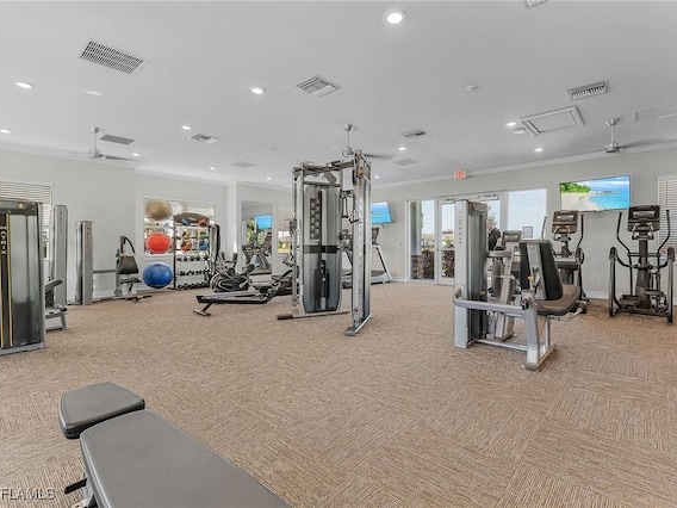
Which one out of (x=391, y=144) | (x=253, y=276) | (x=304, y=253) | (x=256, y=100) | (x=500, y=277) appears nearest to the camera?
(x=500, y=277)

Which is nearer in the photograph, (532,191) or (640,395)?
(640,395)

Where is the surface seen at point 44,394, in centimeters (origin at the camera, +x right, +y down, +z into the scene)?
(-217, 104, 269)

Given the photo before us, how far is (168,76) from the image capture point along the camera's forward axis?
3.91 metres

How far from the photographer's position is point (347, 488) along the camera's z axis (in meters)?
1.61

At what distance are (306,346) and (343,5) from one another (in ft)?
10.3

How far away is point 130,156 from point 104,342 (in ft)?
15.6

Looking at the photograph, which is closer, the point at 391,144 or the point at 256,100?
the point at 256,100

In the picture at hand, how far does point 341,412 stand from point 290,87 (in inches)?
139

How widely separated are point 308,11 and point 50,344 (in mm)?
4306

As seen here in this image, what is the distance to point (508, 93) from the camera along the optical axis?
414 cm

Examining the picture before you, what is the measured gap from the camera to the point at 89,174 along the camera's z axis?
7511mm

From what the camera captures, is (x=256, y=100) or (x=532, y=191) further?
(x=532, y=191)

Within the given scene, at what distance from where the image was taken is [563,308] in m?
3.03

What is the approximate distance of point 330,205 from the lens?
5.66m

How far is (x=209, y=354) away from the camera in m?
3.54

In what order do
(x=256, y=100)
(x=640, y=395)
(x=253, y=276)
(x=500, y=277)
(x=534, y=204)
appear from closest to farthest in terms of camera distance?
(x=640, y=395) → (x=500, y=277) → (x=256, y=100) → (x=534, y=204) → (x=253, y=276)

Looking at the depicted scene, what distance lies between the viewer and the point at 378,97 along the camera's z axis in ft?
14.2

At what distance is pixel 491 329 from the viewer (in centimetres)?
390

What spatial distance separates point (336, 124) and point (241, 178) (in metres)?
5.03

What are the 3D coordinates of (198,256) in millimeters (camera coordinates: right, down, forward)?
(-3774, 78, 9661)

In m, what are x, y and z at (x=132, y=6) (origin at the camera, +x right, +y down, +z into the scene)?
(-1.58, -1.91, 2.78)

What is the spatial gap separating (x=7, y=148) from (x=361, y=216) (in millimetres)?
6631
